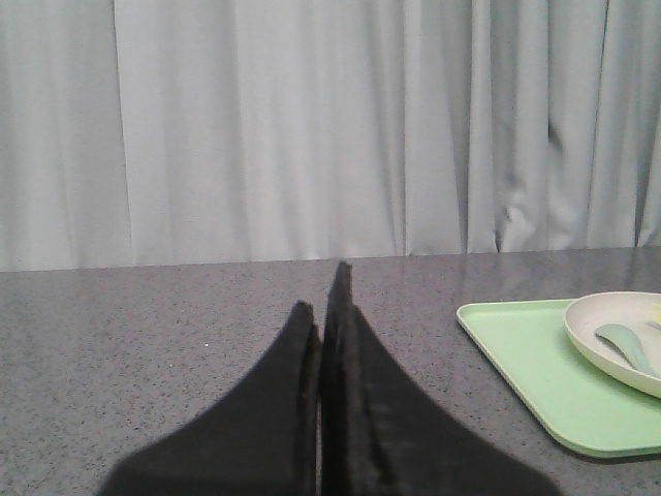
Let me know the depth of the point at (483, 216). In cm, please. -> 87.2 cm, roughly.
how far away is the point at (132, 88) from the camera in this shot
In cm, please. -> Roughly 75.2 cm.
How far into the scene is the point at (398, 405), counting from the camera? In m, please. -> That's 0.077 m.
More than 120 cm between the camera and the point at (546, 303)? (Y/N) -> N
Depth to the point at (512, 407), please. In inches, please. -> The camera is 17.8 in from the point at (512, 407).
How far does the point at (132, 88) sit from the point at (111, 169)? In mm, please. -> Estimated: 128 mm.
